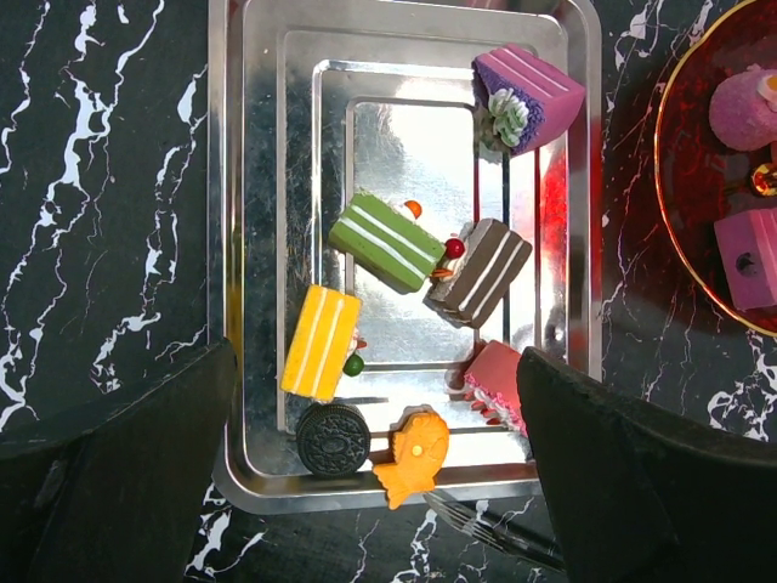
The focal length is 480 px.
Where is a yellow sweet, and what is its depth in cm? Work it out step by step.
Location: (317, 357)
Opposite edges: (304, 396), (337, 291)
Span in pixels = sqrt((337 - 304)^2 + (396 - 291)^2) = 110 px
True span ≈ 6.3 cm
Distance from the camera = focal length * true span / span in pixels = 480 * 6.3 / 110 = 27.5 cm
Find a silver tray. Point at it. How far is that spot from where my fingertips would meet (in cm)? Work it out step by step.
Where the fingertips would meet: at (373, 355), depth ≈ 14.9 cm
Silver tray: at (341, 96), depth ≈ 30.7 cm
Ahead = object depth - fingertip depth = 30.7 - 14.9 = 15.8 cm
Right of the fingertips ≈ -2.3 cm
Down from the fingertips ≈ -14.7 cm
Distance = sqrt(ahead^2 + right^2 + down^2) = sqrt(15.8^2 + (-2.3)^2 + (-14.7)^2) = 21.7 cm
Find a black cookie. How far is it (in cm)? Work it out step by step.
Location: (333, 431)
Opposite edges: (296, 440), (369, 440)
Span in pixels = 369 - 296 = 73 px
True span ≈ 4.5 cm
Distance from the camera = focal length * true span / span in pixels = 480 * 4.5 / 73 = 29.6 cm
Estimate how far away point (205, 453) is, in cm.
12.5
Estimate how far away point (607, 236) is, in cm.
33.6
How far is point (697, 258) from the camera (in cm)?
34.4
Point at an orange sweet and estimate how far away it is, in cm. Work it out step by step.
Location: (421, 442)
Opposite edges: (388, 501), (441, 419)
Span in pixels = sqrt((441 - 388)^2 + (501 - 419)^2) = 98 px
True span ≈ 6.0 cm
Distance from the camera = focal length * true span / span in pixels = 480 * 6.0 / 98 = 29.4 cm
